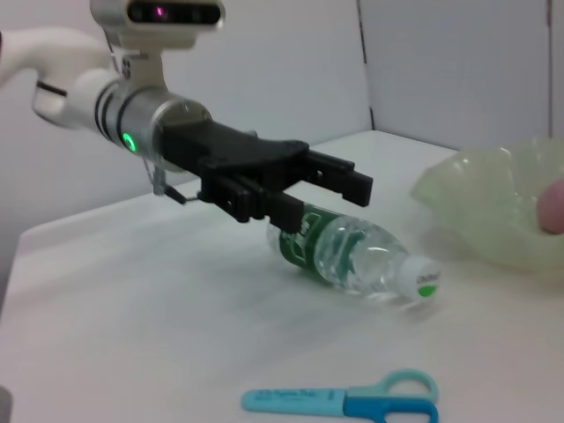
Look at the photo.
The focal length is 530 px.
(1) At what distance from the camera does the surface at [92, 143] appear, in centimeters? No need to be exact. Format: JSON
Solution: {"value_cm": 81}
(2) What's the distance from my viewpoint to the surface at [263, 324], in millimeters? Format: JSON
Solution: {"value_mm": 436}
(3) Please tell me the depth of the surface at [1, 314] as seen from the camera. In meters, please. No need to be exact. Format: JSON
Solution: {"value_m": 0.55}
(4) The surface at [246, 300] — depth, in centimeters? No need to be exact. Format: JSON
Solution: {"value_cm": 48}
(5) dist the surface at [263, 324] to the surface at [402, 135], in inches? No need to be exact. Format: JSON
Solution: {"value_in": 21}
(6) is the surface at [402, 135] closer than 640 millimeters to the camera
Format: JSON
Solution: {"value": false}
